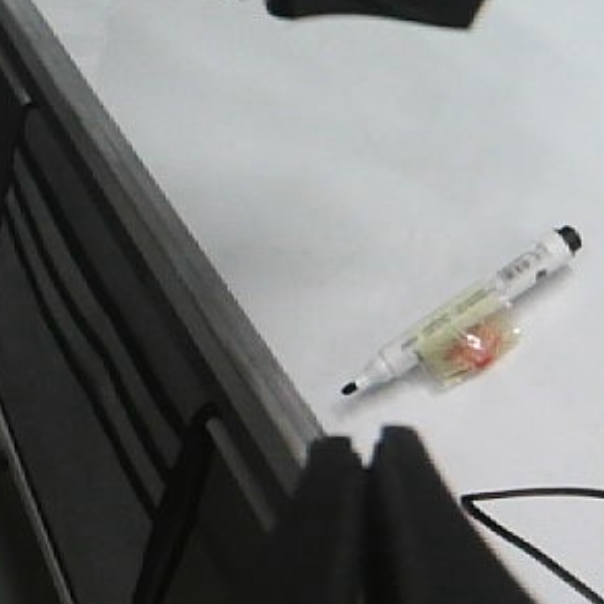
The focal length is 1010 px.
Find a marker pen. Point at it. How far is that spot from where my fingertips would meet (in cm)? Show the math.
Where the fingertips would meet: pixel (382, 507), depth ≈ 11.7 cm
Marker pen: pixel (555, 253), depth ≈ 47.1 cm
Ahead = object depth - fingertip depth = 47.1 - 11.7 = 35.4 cm
Right of the fingertips ≈ 8.3 cm
Down from the fingertips ≈ -2.2 cm
Total distance = √(ahead² + right² + down²) = √(35.4² + 8.3² + (-2.2)²) = 36.4 cm
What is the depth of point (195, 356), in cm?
64.7
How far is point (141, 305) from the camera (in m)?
0.70
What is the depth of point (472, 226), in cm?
51.7
